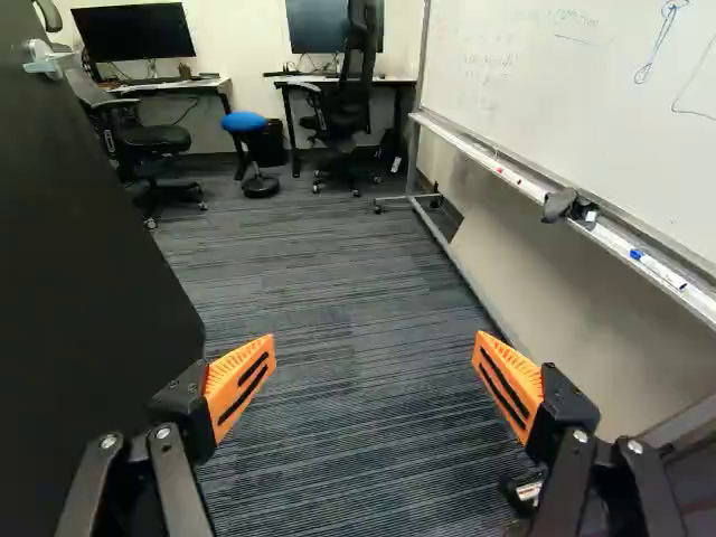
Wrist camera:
Input: Determine whether the spot at (452, 301) is positioned at a distance of less than 8 ft from the camera.
Output: Yes.
Input: depth check: the spot at (478, 327) vs the spot at (111, 40), which is farther
Output: The spot at (111, 40).
Input: In this image, which is closer: the spot at (514, 477) or the spot at (201, 374)?
Output: The spot at (201, 374).
Input: Does the spot at (214, 161) or the spot at (437, 286) sit farther from the camera?
Output: The spot at (214, 161).
